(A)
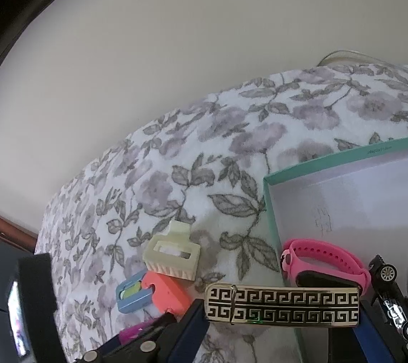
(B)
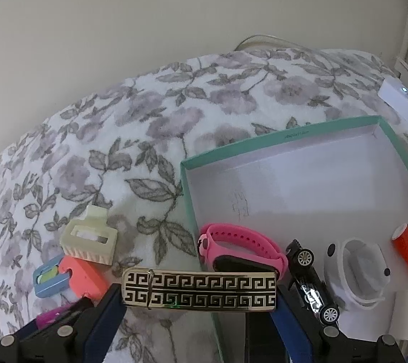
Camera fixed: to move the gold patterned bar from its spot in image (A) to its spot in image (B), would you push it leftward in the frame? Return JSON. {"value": "yes"}
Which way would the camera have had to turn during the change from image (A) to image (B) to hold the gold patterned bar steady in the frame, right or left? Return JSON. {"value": "left"}
